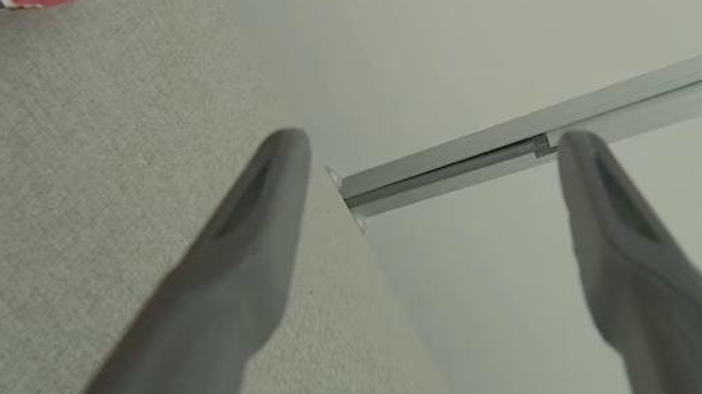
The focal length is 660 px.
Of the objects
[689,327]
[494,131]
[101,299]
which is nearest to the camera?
[689,327]

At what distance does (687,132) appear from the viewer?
695mm

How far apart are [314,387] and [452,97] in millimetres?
448

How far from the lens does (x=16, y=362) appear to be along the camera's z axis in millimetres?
215

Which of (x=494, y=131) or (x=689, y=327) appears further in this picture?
(x=494, y=131)

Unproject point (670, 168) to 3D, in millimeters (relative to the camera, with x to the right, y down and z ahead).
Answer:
(371, -29, 722)

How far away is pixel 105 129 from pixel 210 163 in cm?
6.6

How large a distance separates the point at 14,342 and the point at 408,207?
630 mm

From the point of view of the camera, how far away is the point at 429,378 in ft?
1.738

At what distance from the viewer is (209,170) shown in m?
0.329

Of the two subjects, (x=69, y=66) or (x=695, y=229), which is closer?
(x=69, y=66)

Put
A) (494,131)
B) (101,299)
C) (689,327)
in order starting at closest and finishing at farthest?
(689,327)
(101,299)
(494,131)

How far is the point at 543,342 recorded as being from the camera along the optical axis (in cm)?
89.1

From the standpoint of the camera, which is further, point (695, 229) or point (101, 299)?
point (695, 229)

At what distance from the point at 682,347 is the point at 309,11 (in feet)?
2.230

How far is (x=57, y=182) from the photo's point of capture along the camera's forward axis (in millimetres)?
245

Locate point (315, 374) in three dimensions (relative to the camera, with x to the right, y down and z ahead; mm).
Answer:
(-16, 90, 360)

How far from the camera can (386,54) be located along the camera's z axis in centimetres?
71.6

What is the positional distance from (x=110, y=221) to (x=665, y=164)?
25.39 inches

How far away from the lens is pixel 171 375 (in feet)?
0.237

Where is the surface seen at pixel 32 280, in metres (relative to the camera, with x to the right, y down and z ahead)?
(-0.098, 0.025, 0.227)

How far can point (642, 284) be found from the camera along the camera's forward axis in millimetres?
75

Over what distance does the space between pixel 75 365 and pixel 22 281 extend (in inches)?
1.26
